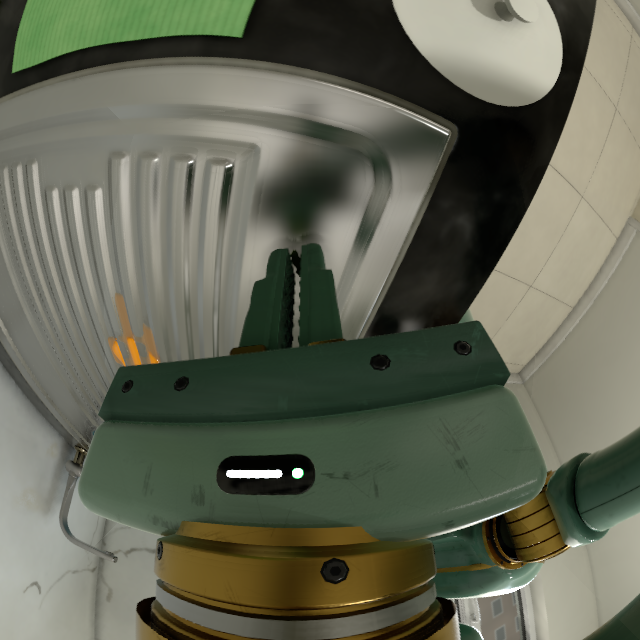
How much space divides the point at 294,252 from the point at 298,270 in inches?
0.45

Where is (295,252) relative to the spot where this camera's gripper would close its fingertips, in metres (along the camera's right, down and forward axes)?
(-0.001, -0.004, -0.007)

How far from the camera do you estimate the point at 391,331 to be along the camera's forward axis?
211 mm

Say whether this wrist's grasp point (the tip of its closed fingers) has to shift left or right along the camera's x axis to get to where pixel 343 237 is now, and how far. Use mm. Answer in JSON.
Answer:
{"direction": "right", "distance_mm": 26}

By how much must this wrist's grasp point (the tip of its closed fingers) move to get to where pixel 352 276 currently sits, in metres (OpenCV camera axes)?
(0.033, 0.004, 0.027)

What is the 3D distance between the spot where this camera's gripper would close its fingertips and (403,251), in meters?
0.067

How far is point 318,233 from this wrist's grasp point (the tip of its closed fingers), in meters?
0.025

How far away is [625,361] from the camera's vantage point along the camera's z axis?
89.3 centimetres

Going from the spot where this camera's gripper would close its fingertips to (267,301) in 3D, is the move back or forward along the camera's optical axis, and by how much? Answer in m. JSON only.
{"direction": "back", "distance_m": 0.042}

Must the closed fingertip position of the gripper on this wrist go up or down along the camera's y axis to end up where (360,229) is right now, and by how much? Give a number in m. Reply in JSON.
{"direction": "up", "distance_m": 0.022}

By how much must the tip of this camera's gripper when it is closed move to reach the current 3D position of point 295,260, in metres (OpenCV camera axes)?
(-0.001, 0.000, -0.004)

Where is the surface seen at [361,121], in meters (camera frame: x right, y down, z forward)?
(0.021, -0.099, 0.112)

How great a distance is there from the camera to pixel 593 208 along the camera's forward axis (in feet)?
2.870

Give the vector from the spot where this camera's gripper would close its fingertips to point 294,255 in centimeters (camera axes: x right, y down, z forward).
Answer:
(-0.2, -0.2, -0.6)

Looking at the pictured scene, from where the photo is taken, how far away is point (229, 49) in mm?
82

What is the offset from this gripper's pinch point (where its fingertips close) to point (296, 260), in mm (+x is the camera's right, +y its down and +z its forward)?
(-1, 0, -4)

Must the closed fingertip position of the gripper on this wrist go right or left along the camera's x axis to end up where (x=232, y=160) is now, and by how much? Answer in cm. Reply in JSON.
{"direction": "left", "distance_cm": 3.6}

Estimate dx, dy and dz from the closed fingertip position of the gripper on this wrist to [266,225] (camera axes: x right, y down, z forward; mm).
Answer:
(-20, -24, 5)
